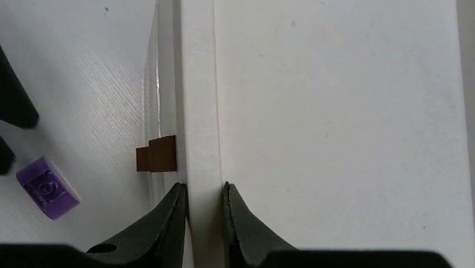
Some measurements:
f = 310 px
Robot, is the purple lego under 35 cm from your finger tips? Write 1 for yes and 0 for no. 1
